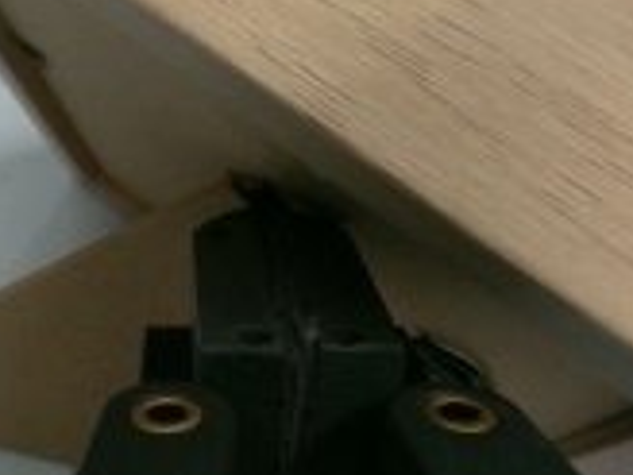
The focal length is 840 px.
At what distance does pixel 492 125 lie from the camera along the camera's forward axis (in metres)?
0.064

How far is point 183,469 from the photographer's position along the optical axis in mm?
62

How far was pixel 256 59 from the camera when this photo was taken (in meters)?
0.064

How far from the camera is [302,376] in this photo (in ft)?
0.234

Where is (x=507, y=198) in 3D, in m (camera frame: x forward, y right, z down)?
(0.062, 0.013, -0.003)

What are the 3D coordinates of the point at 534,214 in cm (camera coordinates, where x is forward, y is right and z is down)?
(6.2, 1.5, -0.2)

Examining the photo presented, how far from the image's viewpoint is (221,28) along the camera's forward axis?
6.5 centimetres

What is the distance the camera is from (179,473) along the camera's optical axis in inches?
2.42

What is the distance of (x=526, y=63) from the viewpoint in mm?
67

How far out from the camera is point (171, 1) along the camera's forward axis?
0.213ft
